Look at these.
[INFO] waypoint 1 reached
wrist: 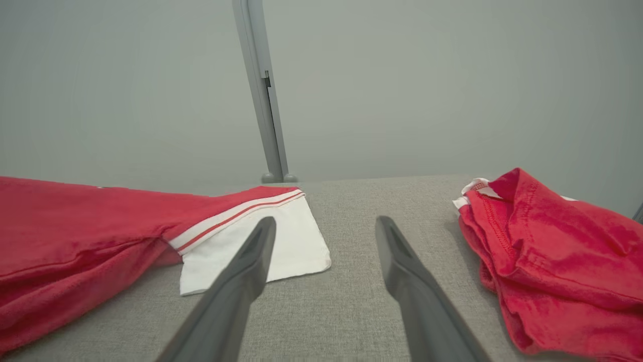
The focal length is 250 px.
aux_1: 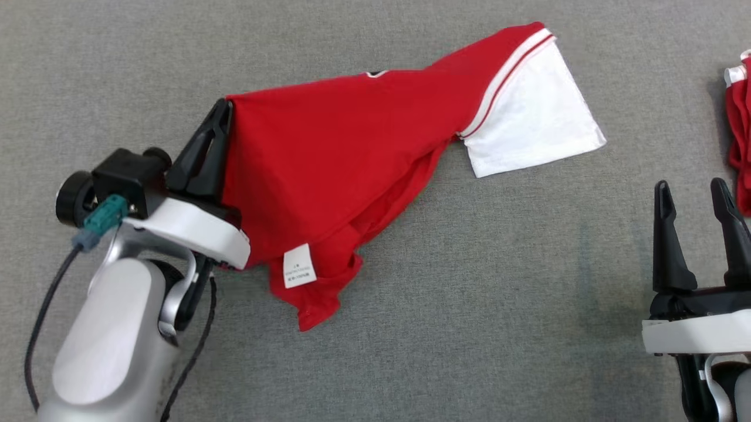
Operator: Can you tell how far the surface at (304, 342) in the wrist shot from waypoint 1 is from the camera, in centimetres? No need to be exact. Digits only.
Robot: 17
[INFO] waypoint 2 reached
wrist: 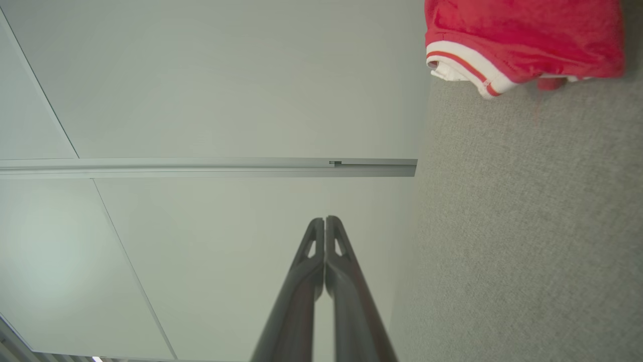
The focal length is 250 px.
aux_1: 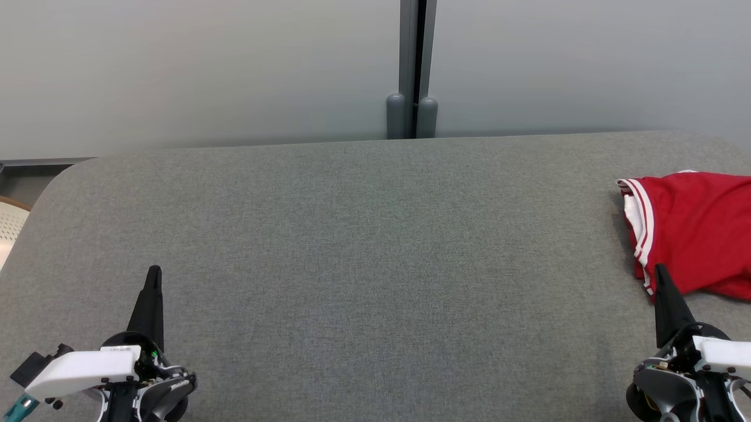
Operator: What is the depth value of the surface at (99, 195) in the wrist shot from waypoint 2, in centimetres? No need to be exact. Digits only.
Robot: 79
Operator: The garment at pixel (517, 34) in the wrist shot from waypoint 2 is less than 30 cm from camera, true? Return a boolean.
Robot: true
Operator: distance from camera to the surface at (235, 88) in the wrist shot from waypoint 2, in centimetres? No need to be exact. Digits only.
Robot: 63
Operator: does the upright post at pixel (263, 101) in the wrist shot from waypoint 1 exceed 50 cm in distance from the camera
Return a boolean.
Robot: true
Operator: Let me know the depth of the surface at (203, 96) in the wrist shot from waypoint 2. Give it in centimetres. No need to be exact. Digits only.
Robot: 64
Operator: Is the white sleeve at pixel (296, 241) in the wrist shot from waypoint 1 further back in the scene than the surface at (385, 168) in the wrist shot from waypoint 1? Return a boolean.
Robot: false
